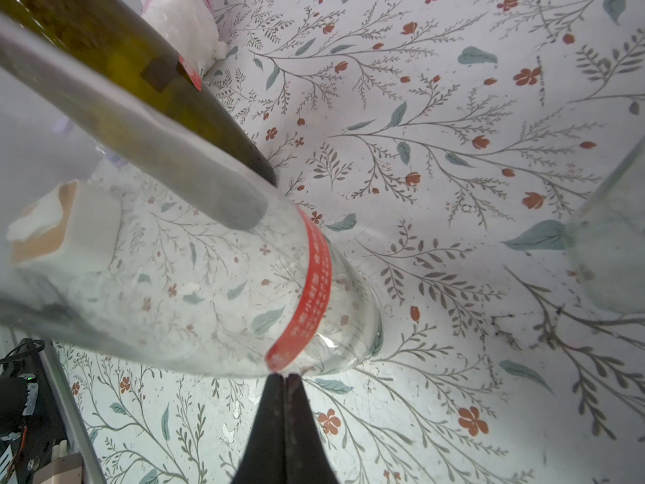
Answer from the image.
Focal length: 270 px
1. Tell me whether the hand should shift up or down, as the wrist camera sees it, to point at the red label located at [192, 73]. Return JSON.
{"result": "up"}
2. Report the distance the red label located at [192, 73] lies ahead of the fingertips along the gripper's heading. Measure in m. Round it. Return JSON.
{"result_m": 0.16}
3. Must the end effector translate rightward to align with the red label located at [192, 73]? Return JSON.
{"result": false}
